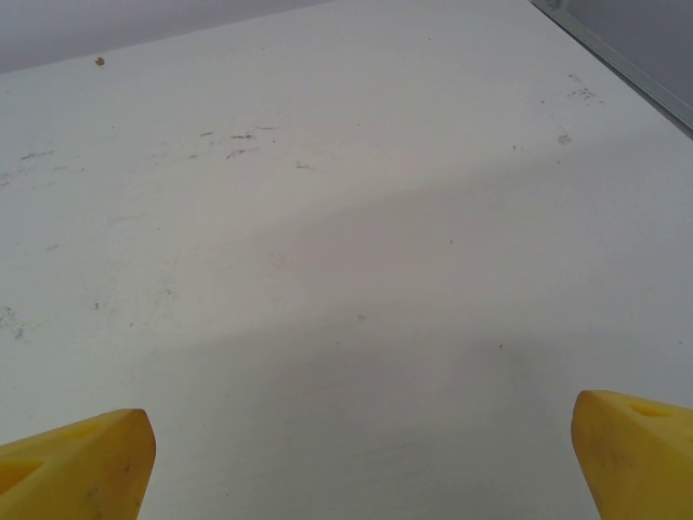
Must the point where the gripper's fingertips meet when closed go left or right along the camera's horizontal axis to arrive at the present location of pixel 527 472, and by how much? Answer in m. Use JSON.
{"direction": "right", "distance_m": 0.056}

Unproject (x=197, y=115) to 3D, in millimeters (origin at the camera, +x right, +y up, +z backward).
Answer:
(-102, 97, -285)

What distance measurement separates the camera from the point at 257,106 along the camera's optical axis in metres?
0.28

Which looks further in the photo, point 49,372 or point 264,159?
point 264,159

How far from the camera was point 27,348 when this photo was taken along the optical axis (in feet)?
0.61

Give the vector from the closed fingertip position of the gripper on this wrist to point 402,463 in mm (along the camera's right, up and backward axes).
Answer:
(17, -32, -47)

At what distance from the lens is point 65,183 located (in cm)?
25.6

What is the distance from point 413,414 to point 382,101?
7.67 inches

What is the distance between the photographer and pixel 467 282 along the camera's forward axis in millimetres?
179

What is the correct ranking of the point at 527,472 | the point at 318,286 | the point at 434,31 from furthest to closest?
the point at 434,31
the point at 318,286
the point at 527,472

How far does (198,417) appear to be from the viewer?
0.518 feet

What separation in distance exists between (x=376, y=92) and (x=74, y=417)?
23.8cm

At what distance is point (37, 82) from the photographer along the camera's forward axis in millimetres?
343

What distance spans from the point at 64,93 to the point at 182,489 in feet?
1.06

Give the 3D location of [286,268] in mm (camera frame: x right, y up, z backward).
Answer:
(-29, -4, -196)

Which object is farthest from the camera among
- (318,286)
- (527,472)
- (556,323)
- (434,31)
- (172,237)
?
(434,31)

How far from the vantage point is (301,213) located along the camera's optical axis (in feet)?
0.71

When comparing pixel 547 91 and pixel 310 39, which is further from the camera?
pixel 310 39

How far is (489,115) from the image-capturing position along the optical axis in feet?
0.81

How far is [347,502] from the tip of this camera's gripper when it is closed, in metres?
0.06

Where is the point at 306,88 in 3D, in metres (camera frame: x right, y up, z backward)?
(-0.028, 0.117, -0.288)

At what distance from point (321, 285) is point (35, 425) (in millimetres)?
125

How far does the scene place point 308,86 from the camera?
290mm

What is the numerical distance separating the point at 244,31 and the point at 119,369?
11.71 inches

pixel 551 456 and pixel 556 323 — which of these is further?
pixel 556 323

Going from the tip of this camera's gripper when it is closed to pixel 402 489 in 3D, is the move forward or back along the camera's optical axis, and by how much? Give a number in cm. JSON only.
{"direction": "forward", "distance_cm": 4.2}

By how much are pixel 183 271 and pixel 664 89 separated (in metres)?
0.29
